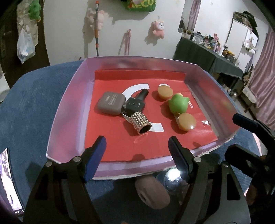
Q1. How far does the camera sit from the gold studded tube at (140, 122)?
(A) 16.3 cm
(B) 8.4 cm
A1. A

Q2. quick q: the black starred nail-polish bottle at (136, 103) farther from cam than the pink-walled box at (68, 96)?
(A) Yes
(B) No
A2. A

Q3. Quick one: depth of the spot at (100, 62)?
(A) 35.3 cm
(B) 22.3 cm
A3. B

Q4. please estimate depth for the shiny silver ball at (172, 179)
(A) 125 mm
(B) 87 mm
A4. A

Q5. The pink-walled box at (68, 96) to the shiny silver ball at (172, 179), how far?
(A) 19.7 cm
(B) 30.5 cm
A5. A

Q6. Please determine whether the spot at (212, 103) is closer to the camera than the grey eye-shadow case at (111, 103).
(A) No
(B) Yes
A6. A

